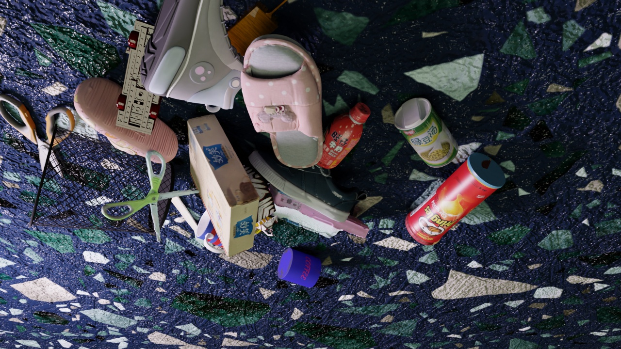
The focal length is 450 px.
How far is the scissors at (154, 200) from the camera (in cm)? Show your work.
Opposite edges: (159, 152), (105, 217)
True span across the view ≈ 14.9 cm
Span in pixels = √((159 − 105)² + (217 − 152)²) = 85 px
Distance = focal length × true span / span in pixels = 450 × 14.9 / 85 = 78.9 cm
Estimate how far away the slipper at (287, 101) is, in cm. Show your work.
Opposite edges: (282, 35), (287, 166)
True span across the view ≈ 19.9 cm
Span in pixels = √((287 − 282)² + (166 − 35)²) = 131 px
Distance = focal length × true span / span in pixels = 450 × 19.9 / 131 = 68.4 cm
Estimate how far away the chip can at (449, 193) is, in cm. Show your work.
Opposite edges: (413, 239), (495, 161)
True span across the view ≈ 22.7 cm
Span in pixels = √((495 − 413)² + (239 − 161)²) = 113 px
Distance = focal length × true span / span in pixels = 450 × 22.7 / 113 = 90.4 cm
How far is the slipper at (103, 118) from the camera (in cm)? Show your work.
Opposite edges: (78, 84), (170, 161)
True span across the view ≈ 20.9 cm
Span in pixels = √((170 − 78)² + (161 − 84)²) = 120 px
Distance = focal length × true span / span in pixels = 450 × 20.9 / 120 = 78.4 cm
